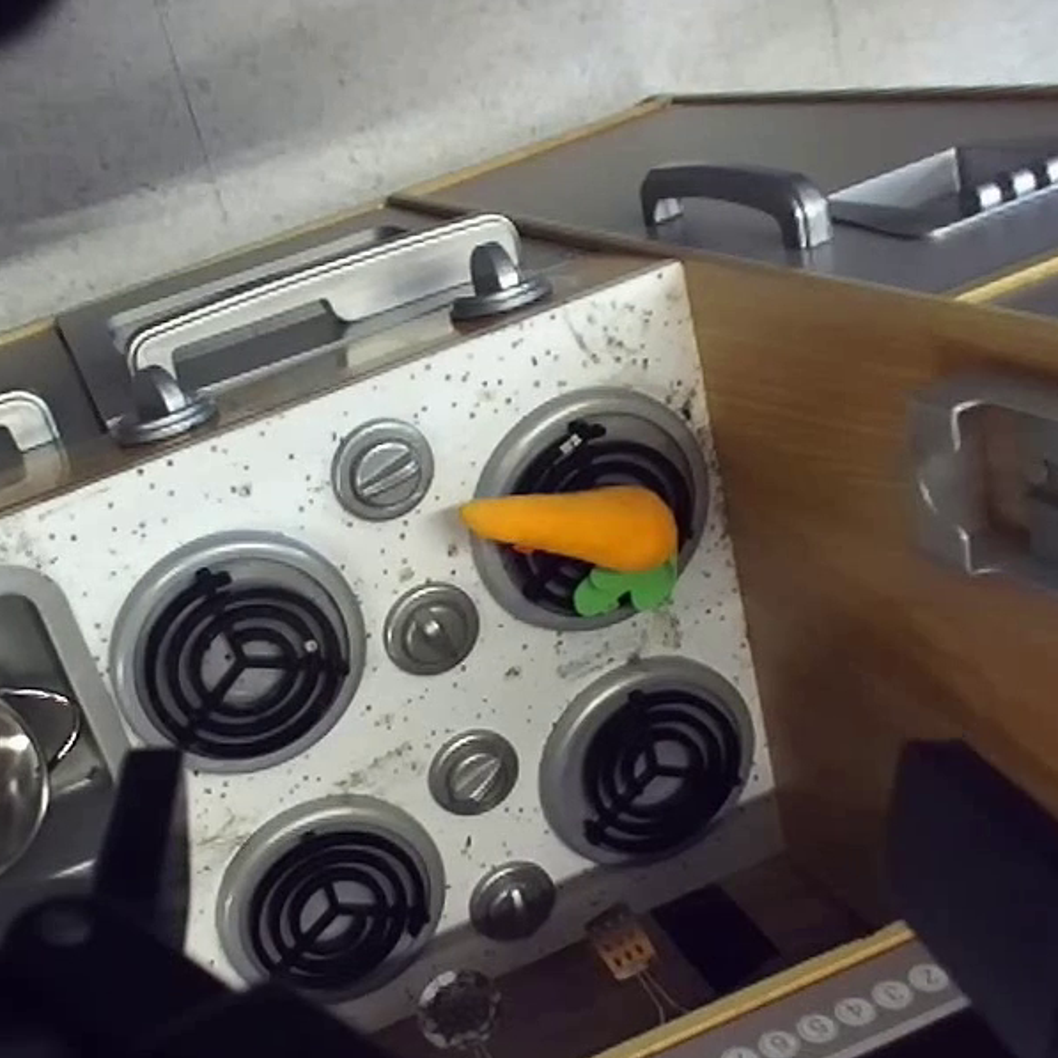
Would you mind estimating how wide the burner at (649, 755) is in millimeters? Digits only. 122
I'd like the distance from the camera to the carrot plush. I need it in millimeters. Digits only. 650
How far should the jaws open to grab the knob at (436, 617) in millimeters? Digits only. 51
